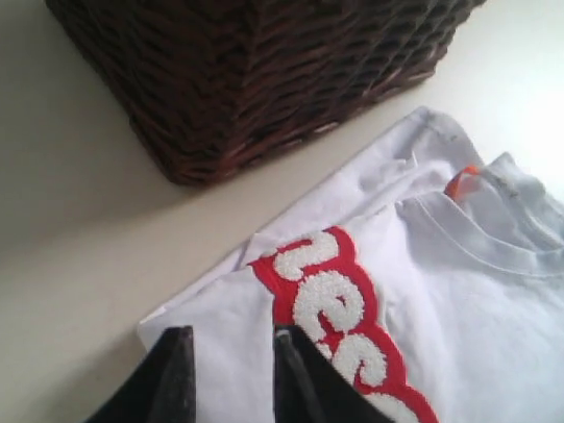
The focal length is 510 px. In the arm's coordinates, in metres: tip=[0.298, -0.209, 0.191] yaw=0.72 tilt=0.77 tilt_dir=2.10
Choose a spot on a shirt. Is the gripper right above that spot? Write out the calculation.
Shirt: at (482, 303)
Where the gripper would land: (165, 412)
Gap right in the picture ≈ 0.211 m
Gap up in the picture ≈ 0.073 m
Picture right, in the arm's axes = (cos(yaw), sin(yaw)) = (cos(0.72), sin(0.72)) = (0.752, 0.659)
Picture up, in the arm's axes = (-sin(yaw), cos(yaw)) = (-0.659, 0.752)
Move = gap right · picture right + gap up · picture up = 0.211 · (0.752, 0.659) + 0.073 · (-0.659, 0.752) = (0.111, 0.194) m
New position = tip + move = (0.298, -0.209) + (0.111, 0.194) = (0.409, -0.015) m
Distance to move = √(0.111² + 0.194²) = 0.224 m
Lined up (within 0.02 m)? 0.224 ≥ 0.02, so no
